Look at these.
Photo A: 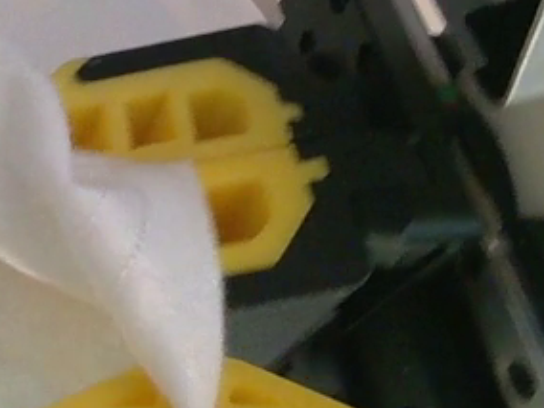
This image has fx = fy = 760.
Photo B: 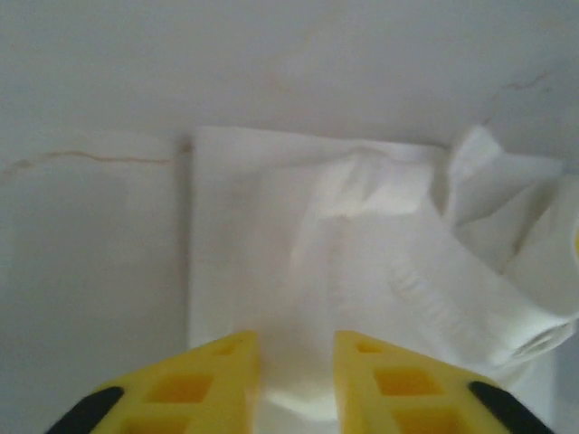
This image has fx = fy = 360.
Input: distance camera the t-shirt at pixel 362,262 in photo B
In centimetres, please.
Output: Approx. 11.5 centimeters
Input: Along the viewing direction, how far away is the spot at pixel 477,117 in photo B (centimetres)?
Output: Approx. 19.9 centimeters
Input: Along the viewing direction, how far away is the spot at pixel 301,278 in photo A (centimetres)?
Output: Approx. 11.3 centimeters
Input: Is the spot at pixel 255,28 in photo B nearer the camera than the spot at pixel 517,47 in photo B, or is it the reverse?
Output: The spot at pixel 255,28 in photo B
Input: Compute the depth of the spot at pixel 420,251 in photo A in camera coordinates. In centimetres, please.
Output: Approx. 12.5 centimeters
